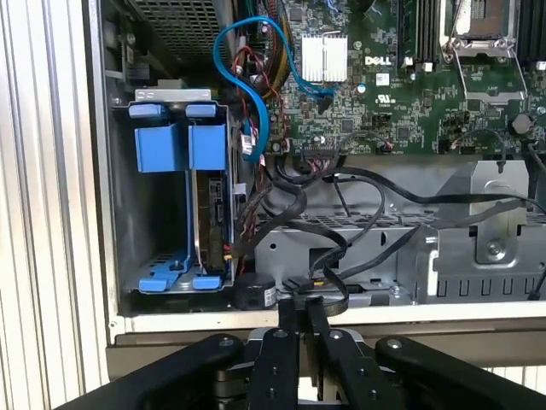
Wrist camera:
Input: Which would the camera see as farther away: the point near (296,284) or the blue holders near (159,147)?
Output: The point near (296,284), I'd say.
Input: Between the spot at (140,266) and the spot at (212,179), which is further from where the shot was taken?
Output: The spot at (140,266).
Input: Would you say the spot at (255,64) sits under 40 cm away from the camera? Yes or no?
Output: yes
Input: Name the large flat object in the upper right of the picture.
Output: A green circuit board (motherboard).
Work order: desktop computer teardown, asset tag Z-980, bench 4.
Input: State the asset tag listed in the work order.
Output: Z-980
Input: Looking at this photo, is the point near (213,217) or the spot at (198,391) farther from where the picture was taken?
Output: Farther: the point near (213,217)
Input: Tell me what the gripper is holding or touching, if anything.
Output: It appears to be at a black cable.
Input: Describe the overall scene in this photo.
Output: An open computer case is seen from above, with a green circuit board at the upper right, blue plastic drive holders on the left and black cables running across the middle. A black robotic gripper reaches in from the bottom edge. The case rests on a pale, ridged surface.
